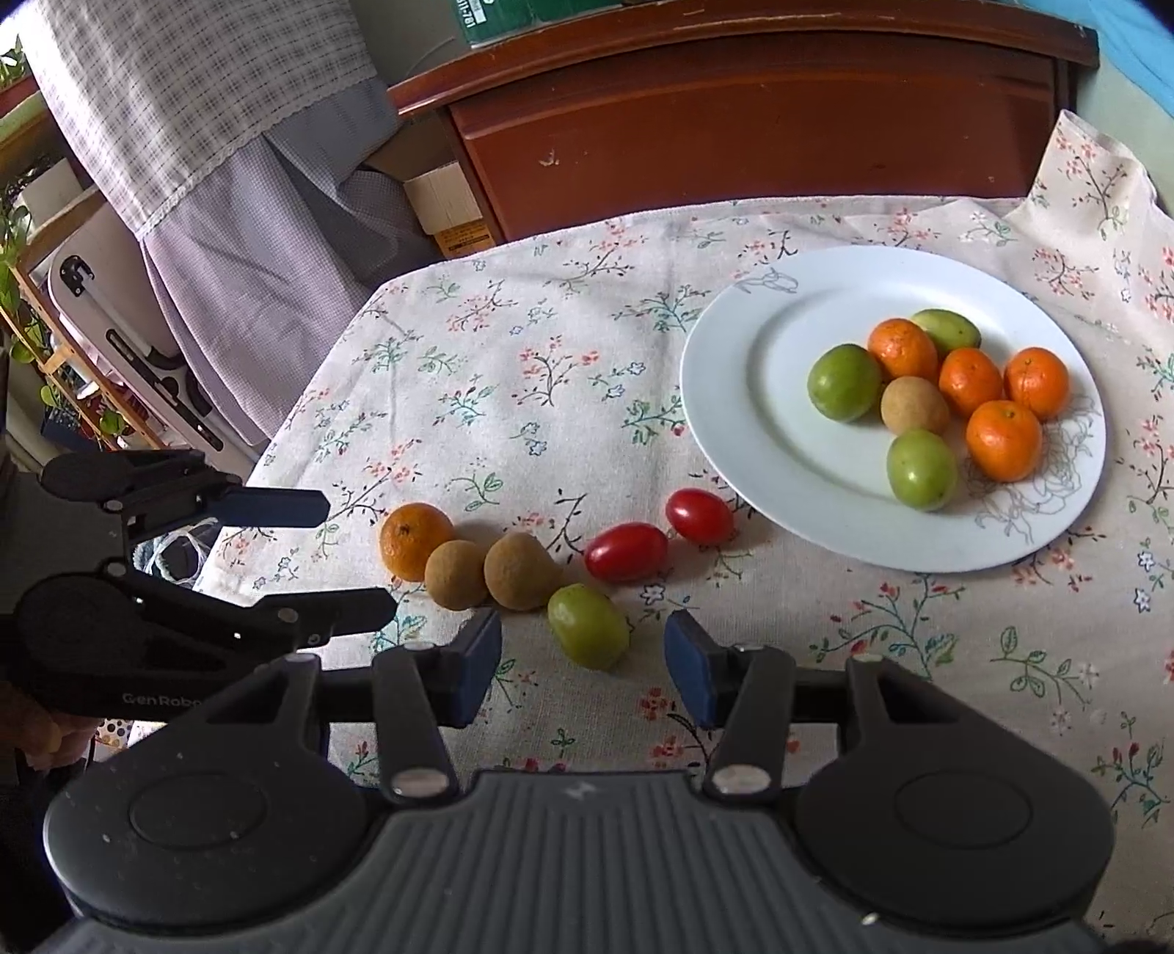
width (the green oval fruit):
31 millimetres
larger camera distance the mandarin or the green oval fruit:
the mandarin
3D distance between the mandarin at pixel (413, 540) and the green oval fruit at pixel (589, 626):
88 millimetres
